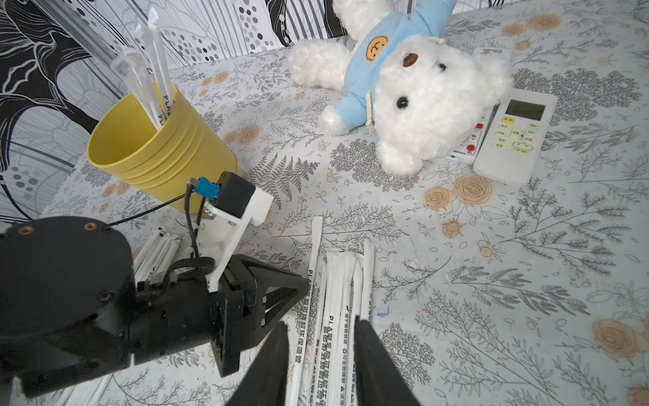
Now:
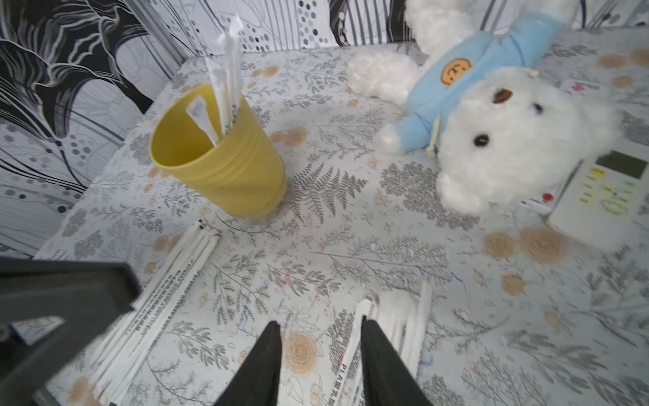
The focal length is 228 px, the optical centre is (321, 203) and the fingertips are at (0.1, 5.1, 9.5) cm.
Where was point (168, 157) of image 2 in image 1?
[106, 157]
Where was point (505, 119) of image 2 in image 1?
[416, 79]
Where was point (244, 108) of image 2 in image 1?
[179, 101]
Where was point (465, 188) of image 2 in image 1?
[398, 149]
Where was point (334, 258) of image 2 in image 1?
[293, 238]
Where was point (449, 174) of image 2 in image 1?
[384, 140]
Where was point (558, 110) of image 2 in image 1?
[458, 66]
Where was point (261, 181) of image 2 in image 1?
[210, 172]
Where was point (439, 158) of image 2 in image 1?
[376, 129]
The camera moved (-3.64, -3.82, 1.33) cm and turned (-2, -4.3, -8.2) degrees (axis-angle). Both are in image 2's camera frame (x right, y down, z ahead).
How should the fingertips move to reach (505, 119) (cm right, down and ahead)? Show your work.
Same point in image 1: (416, 79)
Lens distortion: small
Without the rotation = (416, 79) rotated by (2, 4.3, 8.2) degrees = (457, 81)
Parallax in x = 457 − 505 = -48 px
Pixels from centre = 457 − 321 = 136 px
Depth = (focal length × move right − pixels from centre × move ahead) ÷ parallax = (228 × (-3.64) − 136 × 1.33) ÷ (-48) = (-829.92 − 180.88) ÷ (-48) = -1010.8 ÷ (-48) = 21.1 cm
Right of the camera ≈ 17.1 cm
Down from the camera ≈ -7.2 cm
From the fingertips = (right, down, depth) − fingertips = (17.1, -7.2, 21.1) − (0.1, 5.1, 9.5) = (17.0, -12.3, 11.6) cm
Between the fingers? no
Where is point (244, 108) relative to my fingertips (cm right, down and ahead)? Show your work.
Same point in image 1: (179, 101)
Lens distortion: small
Without the rotation = (179, 101) rotated by (2, 4.3, 8.2) degrees = (215, 78)
Parallax in y = 78 − 108 = -30 px
Pixels from centre = 78 − 203 = -125 px
Depth = (focal length × move down − pixels from centre × move ahead) ÷ parallax = (228 × (-3.82) − (-125) × 1.33) ÷ (-30) = (-870.96 − (-166.25)) ÷ (-30) = -704.71 ÷ (-30) = 23.5 cm
Right of the camera ≈ -8.0 cm
Down from the camera ≈ -9.1 cm
From the fingertips = (right, down, depth) − fingertips = (-8.0, -9.1, 23.5) − (0.1, 5.1, 9.5) = (-8.1, -14.2, 14.0) cm
Between the fingers? no
